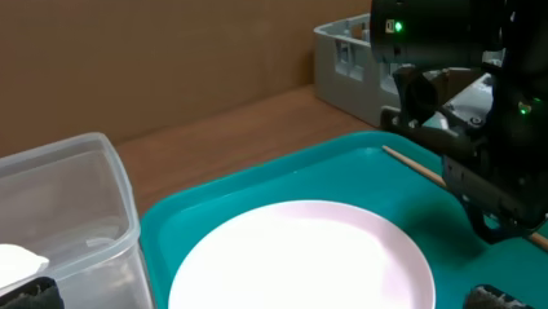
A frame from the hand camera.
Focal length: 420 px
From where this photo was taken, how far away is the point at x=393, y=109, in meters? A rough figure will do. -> 0.50
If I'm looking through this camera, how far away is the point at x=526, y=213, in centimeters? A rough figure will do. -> 24
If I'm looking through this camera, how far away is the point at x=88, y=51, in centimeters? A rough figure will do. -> 53
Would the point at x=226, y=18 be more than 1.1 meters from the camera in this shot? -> No.
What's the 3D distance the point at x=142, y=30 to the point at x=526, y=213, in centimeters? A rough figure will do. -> 49
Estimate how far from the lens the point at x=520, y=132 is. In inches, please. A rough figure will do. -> 9
